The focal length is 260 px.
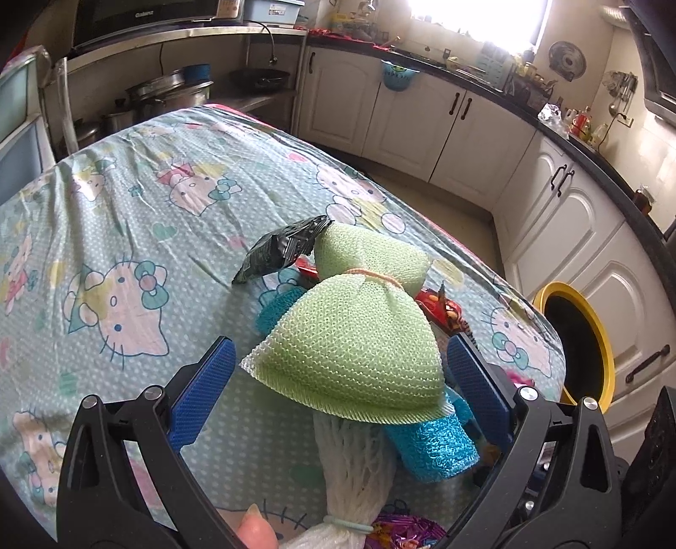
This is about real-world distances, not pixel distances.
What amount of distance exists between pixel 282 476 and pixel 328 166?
32.5 centimetres

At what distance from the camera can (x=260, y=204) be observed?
9.71 inches

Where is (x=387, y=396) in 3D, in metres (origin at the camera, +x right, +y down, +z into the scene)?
(0.020, 0.051, 0.094)

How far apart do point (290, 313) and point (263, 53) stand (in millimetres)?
1586

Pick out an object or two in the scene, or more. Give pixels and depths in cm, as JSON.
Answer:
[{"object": "black foil packet", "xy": [283, 251], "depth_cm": 14.7}]

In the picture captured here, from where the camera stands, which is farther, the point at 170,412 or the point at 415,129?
the point at 415,129

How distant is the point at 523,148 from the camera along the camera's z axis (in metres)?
0.983

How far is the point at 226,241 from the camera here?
0.213 meters

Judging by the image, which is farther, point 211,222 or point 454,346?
point 211,222

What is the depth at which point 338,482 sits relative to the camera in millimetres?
96

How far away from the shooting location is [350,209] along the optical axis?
269mm

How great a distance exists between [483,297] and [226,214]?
26.9 centimetres

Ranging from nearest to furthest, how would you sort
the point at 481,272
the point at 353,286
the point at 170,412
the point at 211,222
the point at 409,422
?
the point at 170,412 < the point at 409,422 < the point at 353,286 < the point at 211,222 < the point at 481,272

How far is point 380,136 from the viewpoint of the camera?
1.268 metres

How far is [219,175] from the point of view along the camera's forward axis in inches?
10.50

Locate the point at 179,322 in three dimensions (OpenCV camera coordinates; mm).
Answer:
(-114, 38, 161)

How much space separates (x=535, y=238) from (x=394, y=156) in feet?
2.832

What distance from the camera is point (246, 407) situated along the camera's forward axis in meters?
0.137
